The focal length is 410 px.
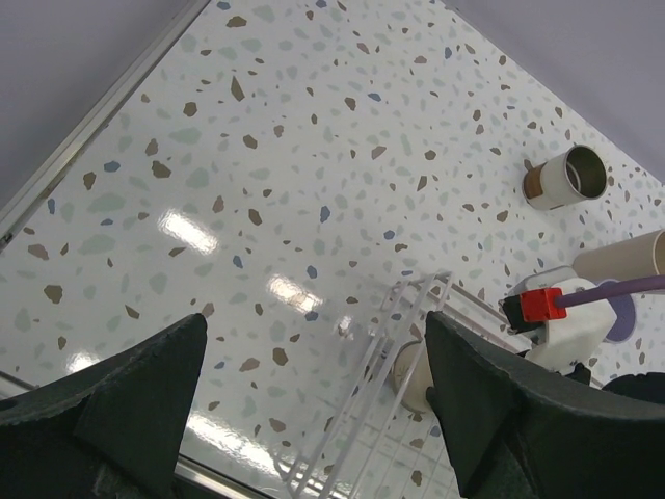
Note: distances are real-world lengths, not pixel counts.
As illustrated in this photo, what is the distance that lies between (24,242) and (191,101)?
8.96 inches

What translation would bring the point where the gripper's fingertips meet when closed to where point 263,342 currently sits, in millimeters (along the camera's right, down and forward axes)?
(-76, 75, 302)

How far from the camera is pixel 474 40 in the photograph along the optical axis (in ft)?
2.06

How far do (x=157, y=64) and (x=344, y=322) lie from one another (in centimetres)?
36.9

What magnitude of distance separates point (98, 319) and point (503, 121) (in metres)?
0.60

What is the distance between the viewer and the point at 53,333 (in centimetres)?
38.7

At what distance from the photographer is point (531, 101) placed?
0.65m

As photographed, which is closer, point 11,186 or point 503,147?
point 11,186

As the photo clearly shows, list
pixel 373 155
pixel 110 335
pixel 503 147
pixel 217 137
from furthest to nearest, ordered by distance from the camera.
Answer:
pixel 503 147 > pixel 373 155 > pixel 217 137 > pixel 110 335

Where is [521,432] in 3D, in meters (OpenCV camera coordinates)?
(0.035, 0.035, 0.077)

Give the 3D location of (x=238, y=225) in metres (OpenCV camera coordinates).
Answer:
(-0.115, -0.031, 0.461)

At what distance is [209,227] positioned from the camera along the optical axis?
0.45m

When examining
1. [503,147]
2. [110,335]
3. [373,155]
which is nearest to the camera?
[110,335]

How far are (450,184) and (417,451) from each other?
1.151ft

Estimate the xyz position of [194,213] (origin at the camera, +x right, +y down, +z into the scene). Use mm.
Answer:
(-160, -43, 448)

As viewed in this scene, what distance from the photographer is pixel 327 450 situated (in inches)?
17.86

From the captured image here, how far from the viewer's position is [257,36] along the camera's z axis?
50.6 cm

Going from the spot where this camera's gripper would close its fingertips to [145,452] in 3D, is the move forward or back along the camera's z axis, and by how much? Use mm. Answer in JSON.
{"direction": "back", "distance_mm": 49}

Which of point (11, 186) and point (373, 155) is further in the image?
point (373, 155)

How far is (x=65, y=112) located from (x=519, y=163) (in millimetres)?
593

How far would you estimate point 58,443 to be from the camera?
2.67 inches

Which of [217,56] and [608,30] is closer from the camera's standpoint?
[217,56]

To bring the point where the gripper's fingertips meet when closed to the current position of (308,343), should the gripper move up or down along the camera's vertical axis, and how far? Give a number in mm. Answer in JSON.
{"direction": "down", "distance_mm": 80}

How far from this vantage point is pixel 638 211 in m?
0.69

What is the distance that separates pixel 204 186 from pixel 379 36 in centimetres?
33.1

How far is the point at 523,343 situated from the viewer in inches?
22.24

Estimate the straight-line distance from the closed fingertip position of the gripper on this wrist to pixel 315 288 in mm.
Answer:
332
